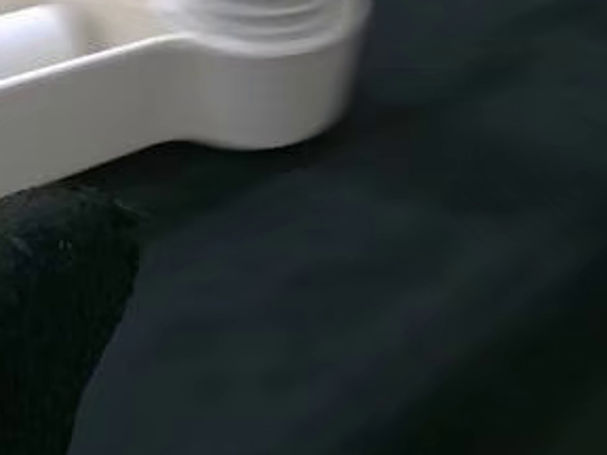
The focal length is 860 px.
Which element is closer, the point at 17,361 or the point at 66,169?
the point at 17,361

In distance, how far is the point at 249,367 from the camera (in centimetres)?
18.9

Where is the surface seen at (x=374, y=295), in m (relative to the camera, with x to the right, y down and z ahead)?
(0.017, 0.016, 0.205)

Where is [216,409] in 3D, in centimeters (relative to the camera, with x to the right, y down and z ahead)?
(-1.8, 3.7, 18.1)

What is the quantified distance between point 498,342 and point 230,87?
9.2 cm

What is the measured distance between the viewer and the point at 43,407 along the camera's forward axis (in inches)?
3.18

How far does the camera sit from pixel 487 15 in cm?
29.1

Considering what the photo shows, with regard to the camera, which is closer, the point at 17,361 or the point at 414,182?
the point at 17,361

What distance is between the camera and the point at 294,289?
8.03 inches

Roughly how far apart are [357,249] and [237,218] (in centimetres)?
3.1

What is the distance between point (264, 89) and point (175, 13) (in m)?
0.030

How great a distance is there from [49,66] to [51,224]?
14.6cm

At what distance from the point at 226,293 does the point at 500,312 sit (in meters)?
0.066

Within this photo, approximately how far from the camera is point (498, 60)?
273 mm

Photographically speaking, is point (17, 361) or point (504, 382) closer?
point (17, 361)

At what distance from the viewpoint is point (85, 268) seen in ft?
0.296

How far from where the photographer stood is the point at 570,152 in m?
0.244

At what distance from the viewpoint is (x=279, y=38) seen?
213 millimetres

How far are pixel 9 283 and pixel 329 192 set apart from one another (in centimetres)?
15.5

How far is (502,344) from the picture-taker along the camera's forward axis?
0.207m

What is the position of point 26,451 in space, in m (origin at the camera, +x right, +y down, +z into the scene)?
(-0.024, 0.019, 0.077)
